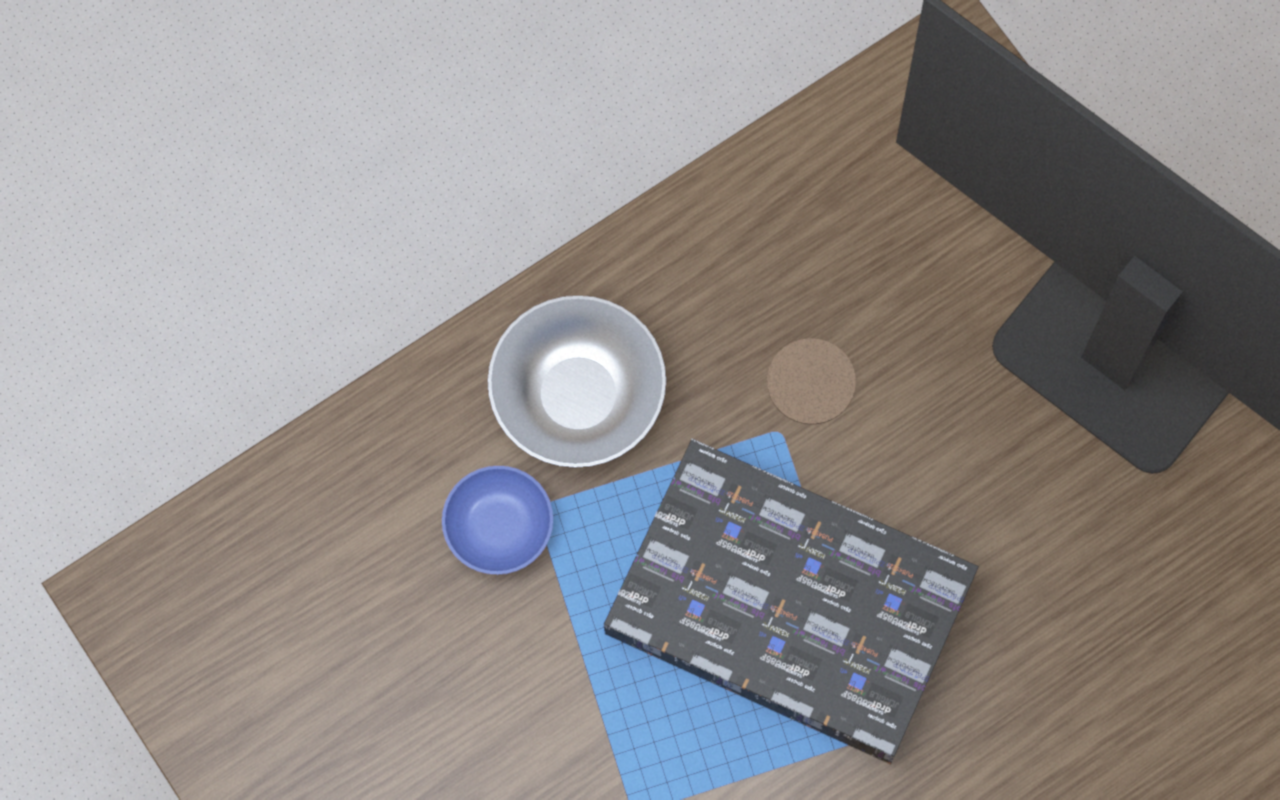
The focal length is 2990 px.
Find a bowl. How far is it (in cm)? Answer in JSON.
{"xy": [576, 381], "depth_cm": 301.5}
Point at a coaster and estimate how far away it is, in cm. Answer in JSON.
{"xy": [811, 381], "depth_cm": 301.1}
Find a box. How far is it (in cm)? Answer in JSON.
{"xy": [790, 600], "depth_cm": 289.9}
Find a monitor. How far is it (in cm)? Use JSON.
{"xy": [1098, 251], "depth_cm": 281.1}
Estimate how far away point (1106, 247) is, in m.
2.788
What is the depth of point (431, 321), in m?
3.952
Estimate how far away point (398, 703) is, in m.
2.935
